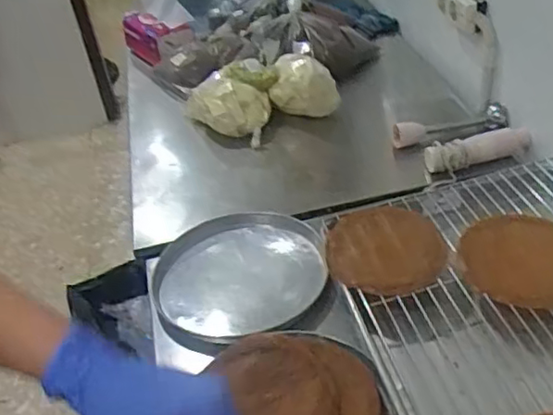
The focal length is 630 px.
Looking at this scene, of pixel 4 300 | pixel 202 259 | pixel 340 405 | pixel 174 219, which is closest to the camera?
pixel 4 300

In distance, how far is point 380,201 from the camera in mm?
971

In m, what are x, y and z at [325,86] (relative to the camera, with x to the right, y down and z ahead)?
(0.091, -0.225, 1.177)

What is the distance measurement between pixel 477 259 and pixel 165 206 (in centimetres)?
52.3

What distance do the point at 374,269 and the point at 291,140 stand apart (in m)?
0.405

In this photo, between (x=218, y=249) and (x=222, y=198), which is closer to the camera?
(x=218, y=249)

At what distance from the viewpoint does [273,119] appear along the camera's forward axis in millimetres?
1201

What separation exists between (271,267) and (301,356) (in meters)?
0.207

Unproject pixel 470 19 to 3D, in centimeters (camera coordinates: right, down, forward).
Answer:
(35.5, -34.4, 114.8)

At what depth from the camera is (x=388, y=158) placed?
111.9cm

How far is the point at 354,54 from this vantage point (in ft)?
4.579

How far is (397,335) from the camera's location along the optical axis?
796 millimetres

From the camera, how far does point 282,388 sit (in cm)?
69.4

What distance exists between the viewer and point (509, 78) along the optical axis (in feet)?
3.712

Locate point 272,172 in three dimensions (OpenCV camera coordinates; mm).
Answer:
(-7, -65, 1180)

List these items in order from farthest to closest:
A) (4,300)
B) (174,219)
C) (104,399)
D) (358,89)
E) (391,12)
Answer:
(391,12) > (358,89) > (174,219) > (4,300) > (104,399)

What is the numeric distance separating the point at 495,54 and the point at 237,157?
1.687 ft

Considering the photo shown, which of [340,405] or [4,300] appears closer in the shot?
[4,300]

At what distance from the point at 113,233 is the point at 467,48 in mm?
1365

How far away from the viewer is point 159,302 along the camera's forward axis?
0.881 metres

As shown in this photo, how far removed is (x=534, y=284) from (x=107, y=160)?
6.015 ft

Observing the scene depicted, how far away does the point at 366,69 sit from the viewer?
1387 mm

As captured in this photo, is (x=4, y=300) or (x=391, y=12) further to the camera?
(x=391, y=12)
